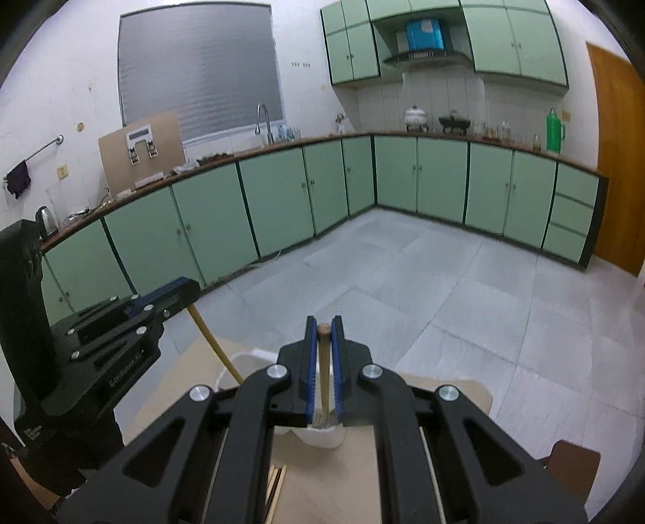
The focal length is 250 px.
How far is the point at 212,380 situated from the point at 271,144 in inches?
71.62

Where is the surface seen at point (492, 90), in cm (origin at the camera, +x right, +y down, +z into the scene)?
(149.8, -153.2, 138.4)

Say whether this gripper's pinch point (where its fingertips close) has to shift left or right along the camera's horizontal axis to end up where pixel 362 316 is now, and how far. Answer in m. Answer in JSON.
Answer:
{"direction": "right", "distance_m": 0.191}

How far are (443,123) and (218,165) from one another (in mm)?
1816

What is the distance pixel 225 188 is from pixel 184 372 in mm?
1211

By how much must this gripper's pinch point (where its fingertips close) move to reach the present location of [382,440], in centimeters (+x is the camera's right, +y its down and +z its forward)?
(1.4, 0.9, -7.9)

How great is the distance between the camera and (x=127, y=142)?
988 mm

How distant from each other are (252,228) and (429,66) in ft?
7.142

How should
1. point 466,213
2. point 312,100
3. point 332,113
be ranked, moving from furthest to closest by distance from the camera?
point 332,113 → point 312,100 → point 466,213

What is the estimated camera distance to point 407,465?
0.040m

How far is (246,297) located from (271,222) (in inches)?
21.37

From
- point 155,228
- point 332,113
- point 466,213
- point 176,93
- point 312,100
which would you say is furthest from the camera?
point 332,113

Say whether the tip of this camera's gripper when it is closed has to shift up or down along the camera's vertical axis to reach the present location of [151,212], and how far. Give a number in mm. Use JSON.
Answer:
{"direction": "up", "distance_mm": 319}

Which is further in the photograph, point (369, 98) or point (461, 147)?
point (369, 98)

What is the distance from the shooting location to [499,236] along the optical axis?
5.298 feet

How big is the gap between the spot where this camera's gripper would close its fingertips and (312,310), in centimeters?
116.7

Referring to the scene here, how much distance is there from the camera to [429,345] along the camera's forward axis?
3.206 ft

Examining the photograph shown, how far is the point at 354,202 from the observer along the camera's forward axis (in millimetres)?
2193

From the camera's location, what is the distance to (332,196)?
1.973 metres

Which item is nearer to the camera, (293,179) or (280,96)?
(293,179)

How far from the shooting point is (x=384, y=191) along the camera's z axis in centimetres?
230.6

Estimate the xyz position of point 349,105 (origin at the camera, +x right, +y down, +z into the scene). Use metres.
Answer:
(0.300, -1.828, 2.431)

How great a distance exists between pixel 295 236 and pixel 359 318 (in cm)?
88.8

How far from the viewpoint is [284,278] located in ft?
5.124

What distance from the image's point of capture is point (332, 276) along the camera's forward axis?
1520 millimetres

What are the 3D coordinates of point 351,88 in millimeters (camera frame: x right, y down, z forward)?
(333, -2056, 2356)

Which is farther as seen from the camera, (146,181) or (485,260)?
(485,260)
